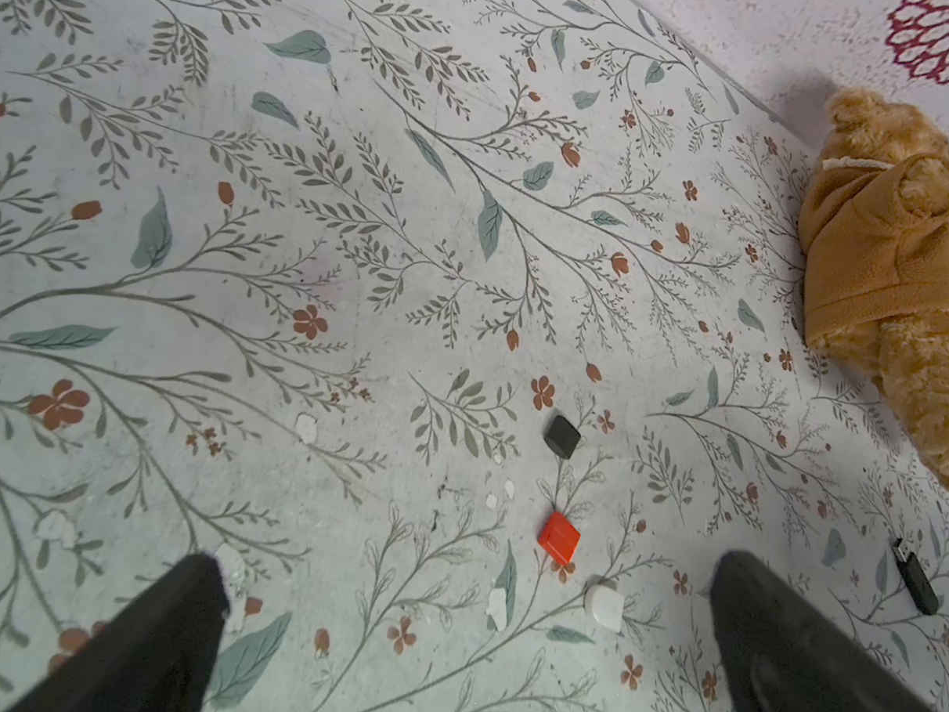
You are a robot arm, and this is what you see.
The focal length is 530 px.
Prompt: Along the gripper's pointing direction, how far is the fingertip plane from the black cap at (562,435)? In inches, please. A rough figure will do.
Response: 6 in.

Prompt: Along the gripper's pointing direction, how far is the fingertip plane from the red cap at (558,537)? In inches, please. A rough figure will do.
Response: 5 in.

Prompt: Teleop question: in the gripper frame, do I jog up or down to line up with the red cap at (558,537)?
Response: Down.

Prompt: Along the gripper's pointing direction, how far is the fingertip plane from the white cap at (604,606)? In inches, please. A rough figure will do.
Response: 4 in.

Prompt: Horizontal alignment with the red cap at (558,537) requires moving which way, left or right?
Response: Right.

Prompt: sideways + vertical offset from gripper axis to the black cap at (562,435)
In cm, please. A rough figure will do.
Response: 4 cm to the right, 11 cm down.

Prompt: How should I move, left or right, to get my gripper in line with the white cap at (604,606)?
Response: Right.

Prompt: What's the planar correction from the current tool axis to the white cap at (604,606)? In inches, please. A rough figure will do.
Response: 2 in to the right, 7 in down.

